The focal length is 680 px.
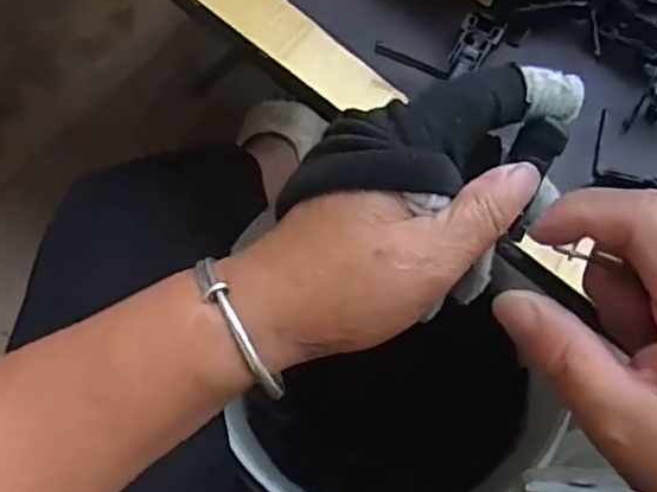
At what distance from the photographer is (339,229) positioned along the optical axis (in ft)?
0.731

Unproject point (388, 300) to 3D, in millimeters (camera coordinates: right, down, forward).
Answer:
(20, 18, 225)

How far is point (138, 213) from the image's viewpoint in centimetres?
50.2

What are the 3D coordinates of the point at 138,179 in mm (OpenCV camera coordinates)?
(-133, -46, 495)

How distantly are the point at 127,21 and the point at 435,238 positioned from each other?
29.02 inches

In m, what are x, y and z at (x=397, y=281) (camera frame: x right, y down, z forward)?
(0.023, 0.012, 0.222)

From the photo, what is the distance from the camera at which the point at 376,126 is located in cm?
23.0

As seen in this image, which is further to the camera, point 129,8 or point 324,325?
point 129,8

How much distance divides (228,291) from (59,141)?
74.8 centimetres

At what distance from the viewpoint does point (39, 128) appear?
0.869m

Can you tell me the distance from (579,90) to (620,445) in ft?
0.412

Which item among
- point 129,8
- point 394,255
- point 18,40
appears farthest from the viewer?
point 129,8

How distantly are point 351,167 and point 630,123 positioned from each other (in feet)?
0.632

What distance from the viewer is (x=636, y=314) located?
0.214 meters

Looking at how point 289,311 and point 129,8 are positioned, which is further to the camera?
point 129,8

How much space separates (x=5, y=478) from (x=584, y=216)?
21.1cm

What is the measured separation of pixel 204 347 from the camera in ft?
0.777

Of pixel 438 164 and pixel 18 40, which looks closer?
pixel 438 164

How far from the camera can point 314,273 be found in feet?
0.736

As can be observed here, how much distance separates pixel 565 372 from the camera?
206mm

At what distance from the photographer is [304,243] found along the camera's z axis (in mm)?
227

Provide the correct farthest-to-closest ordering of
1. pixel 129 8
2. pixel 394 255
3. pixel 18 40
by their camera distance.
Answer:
pixel 129 8 → pixel 18 40 → pixel 394 255

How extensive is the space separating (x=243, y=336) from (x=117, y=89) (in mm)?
758
